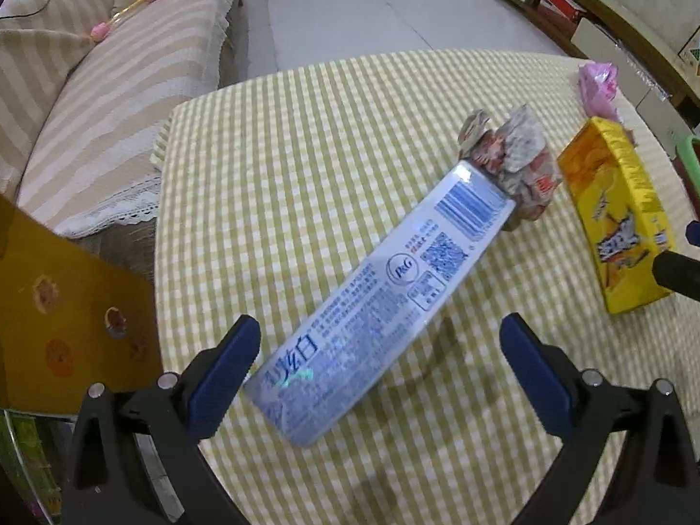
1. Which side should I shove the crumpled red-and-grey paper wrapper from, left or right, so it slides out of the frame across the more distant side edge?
Right.
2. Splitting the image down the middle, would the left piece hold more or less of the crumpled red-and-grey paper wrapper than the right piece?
Less.
